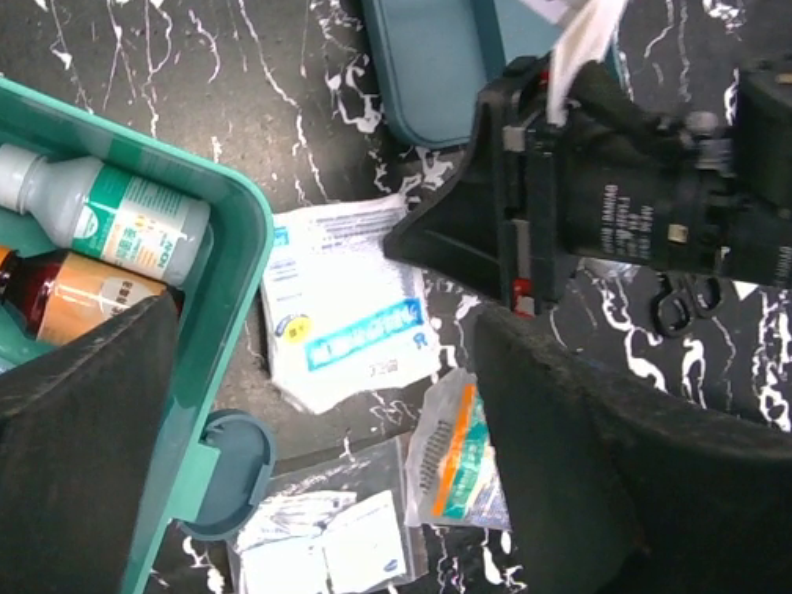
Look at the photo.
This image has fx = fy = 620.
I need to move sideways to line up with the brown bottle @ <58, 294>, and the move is twelve centimetres left.
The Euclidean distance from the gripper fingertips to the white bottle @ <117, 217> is sixteen centimetres.
